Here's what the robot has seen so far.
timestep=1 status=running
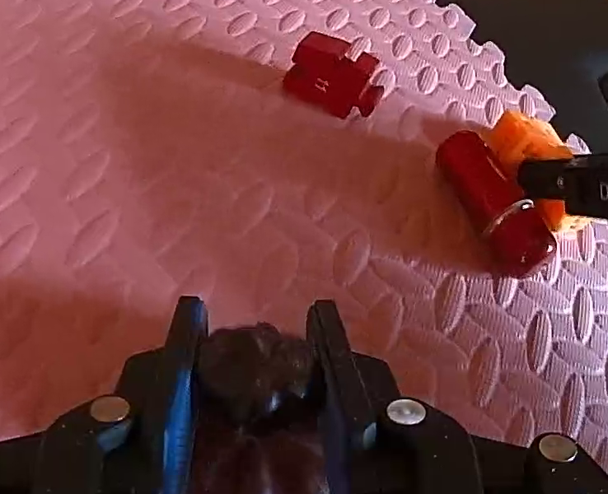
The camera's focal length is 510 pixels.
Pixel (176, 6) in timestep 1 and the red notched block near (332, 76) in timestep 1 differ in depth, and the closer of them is the red notched block near (332, 76) in timestep 1.
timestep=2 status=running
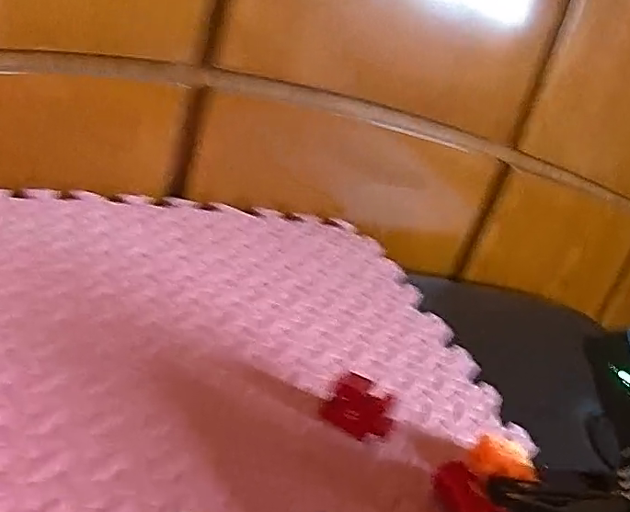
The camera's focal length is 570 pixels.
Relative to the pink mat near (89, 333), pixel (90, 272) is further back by 6.1 centimetres.
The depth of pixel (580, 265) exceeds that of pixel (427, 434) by 48.2 centimetres.
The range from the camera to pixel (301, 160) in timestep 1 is 22.4 centimetres.
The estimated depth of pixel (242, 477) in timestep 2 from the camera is 28.1 centimetres.
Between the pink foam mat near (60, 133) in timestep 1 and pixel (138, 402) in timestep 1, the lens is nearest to pixel (138, 402) in timestep 1.
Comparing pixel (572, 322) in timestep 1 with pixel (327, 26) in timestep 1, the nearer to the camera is pixel (572, 322) in timestep 1.
